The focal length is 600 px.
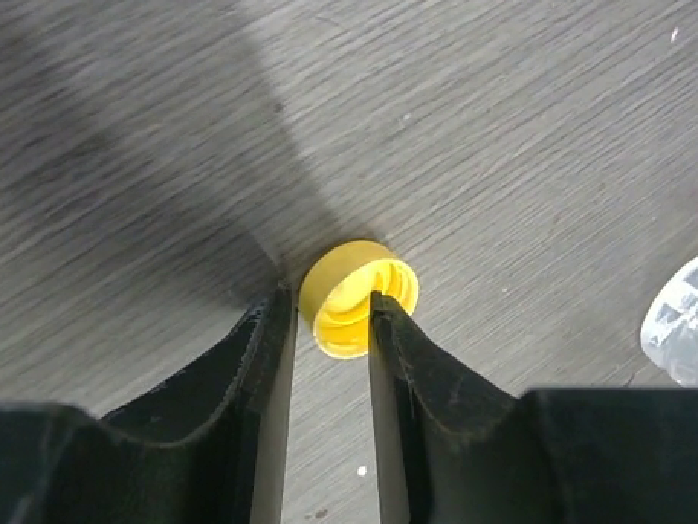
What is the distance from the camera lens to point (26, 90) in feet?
0.321

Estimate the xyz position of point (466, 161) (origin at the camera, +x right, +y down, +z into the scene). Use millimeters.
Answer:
(31, -27, 157)

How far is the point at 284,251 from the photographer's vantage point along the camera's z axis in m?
0.144

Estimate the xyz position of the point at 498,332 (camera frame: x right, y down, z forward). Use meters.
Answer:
(0.052, 0.024, 0.211)

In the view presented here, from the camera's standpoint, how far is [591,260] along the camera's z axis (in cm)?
21.5

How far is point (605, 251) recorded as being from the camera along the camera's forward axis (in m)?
0.217

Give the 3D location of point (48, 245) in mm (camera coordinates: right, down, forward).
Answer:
(-58, -3, 115)

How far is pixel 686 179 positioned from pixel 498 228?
0.294 feet

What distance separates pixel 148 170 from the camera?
11.6 cm

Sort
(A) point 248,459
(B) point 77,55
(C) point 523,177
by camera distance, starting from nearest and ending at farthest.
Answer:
1. (A) point 248,459
2. (B) point 77,55
3. (C) point 523,177

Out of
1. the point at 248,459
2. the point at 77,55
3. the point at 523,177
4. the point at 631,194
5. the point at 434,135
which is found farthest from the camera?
the point at 631,194

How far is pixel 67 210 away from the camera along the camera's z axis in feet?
0.370

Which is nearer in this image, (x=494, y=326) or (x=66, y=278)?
(x=66, y=278)

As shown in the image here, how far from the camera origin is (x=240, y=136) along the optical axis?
12.2 centimetres

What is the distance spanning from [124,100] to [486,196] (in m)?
0.101

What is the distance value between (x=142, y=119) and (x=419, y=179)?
0.233ft

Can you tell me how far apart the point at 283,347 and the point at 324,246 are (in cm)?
3.9

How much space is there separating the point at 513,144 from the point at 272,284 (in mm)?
76

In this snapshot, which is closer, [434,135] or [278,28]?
[278,28]

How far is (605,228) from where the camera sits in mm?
208

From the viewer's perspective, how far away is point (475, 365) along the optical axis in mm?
216

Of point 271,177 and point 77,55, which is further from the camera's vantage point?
point 271,177

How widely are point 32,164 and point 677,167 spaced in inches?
7.97
